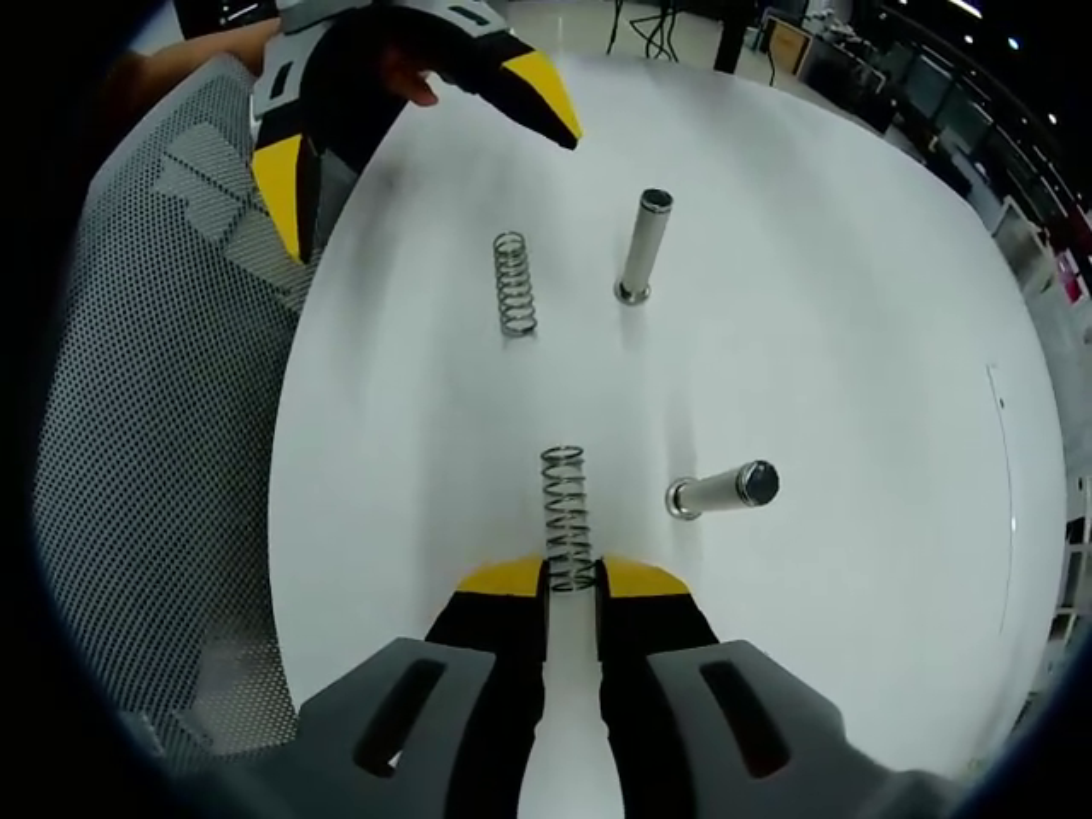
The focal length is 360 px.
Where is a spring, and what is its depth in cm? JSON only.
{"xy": [563, 502], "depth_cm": 13.0}
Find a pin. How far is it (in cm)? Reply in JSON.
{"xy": [726, 488], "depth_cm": 8.4}
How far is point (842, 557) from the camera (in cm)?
11.9
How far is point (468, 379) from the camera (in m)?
0.146
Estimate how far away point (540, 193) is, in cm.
18.5
